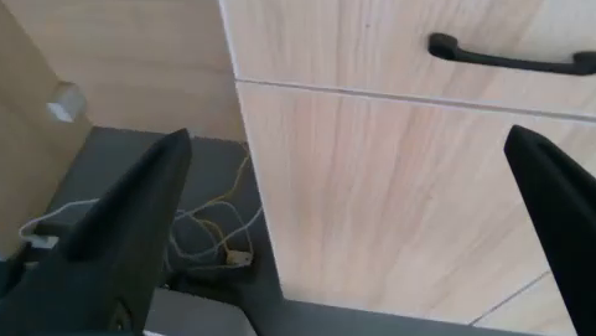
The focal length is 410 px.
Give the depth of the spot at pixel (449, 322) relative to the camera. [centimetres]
I'd estimate 109.8 centimetres.
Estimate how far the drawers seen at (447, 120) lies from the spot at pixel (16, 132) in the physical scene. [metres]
I'd say 1.168 metres.
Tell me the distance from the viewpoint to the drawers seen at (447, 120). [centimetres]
39.0 centimetres, roughly.
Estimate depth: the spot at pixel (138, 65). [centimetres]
Around 115.1 centimetres.
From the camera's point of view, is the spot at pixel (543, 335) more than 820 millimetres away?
yes
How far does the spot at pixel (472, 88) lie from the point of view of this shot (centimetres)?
Somewhere near 34.7 centimetres.
